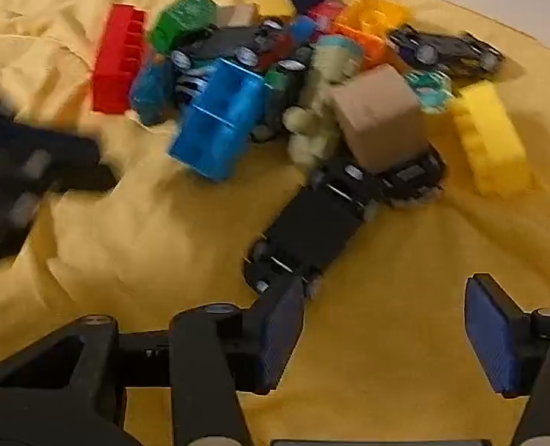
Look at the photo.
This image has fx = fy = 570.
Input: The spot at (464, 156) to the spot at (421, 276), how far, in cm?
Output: About 6.3 centimetres
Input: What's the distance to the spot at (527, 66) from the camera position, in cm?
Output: About 28.9 centimetres
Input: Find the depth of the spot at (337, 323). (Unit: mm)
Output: About 227 millimetres
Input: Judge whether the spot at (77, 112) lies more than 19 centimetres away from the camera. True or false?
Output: True
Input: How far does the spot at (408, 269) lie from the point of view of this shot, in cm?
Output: About 22.9 centimetres
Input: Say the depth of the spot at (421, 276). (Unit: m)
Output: About 0.227 metres
